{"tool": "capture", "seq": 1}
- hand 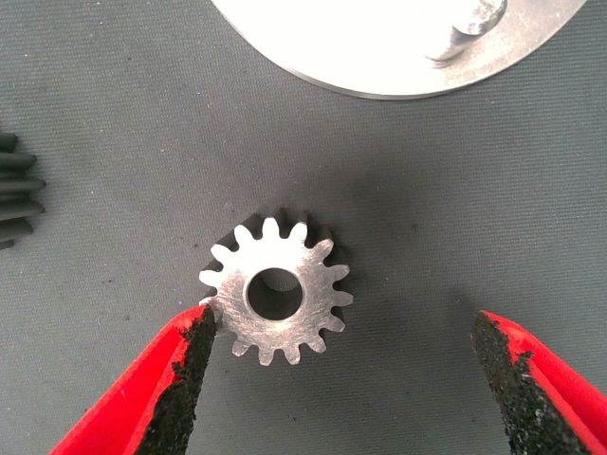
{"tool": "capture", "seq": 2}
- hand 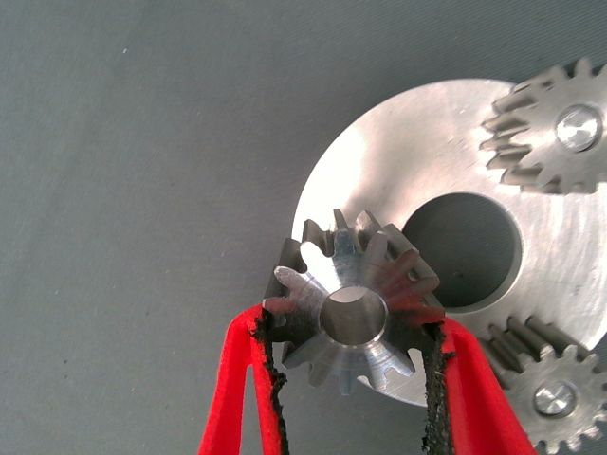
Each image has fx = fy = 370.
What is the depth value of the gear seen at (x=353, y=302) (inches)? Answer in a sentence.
In this image, the depth of the gear seen at (x=353, y=302) is roughly 3.6 inches.
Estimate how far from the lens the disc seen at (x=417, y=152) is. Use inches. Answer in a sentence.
The disc seen at (x=417, y=152) is at a depth of 5.6 inches.
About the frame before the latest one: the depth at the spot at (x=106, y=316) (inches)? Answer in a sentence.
The distance between the lens and the spot at (x=106, y=316) is 4.8 inches.
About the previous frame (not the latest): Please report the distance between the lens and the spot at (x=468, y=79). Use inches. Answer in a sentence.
The spot at (x=468, y=79) lies at roughly 4.1 inches from the camera.
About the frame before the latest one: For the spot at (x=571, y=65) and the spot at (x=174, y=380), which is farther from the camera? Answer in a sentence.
Of the spot at (x=571, y=65) and the spot at (x=174, y=380), the more remote from the camera is the spot at (x=571, y=65).
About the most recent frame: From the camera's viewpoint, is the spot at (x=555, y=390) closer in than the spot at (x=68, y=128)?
Yes.
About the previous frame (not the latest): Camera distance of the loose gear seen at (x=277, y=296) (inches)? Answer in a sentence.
Relative to the camera, the loose gear seen at (x=277, y=296) sits at a depth of 4.5 inches.
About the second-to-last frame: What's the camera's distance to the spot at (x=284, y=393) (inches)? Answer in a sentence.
The estimated depth of the spot at (x=284, y=393) from the camera is 5.1 inches.
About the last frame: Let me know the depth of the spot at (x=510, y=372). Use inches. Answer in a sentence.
In camera coordinates, the spot at (x=510, y=372) has a depth of 4.9 inches.
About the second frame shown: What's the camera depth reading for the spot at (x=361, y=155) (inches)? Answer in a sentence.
The distance from the camera to the spot at (x=361, y=155) is 5.7 inches.
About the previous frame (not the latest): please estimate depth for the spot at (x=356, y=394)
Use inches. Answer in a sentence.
The range from the camera to the spot at (x=356, y=394) is 5.1 inches.
